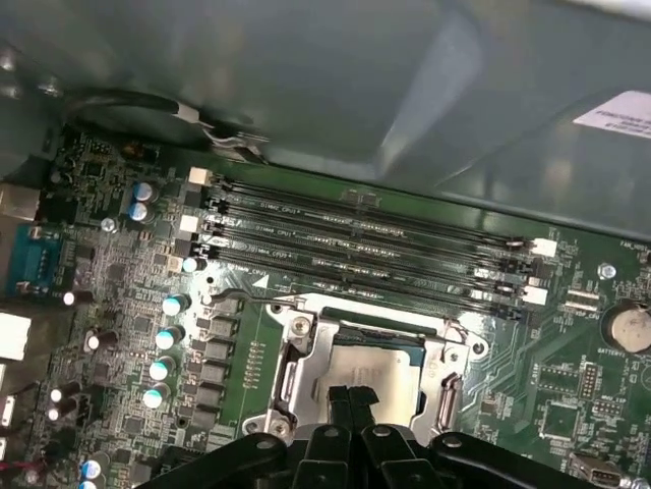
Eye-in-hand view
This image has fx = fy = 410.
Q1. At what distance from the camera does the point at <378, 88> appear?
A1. 0.096m

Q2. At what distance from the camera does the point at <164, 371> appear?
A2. 0.175m

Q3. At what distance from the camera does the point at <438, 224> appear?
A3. 0.184m

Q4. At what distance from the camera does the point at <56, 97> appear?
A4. 0.134m

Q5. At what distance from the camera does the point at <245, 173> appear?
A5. 0.184m

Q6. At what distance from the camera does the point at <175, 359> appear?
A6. 0.184m

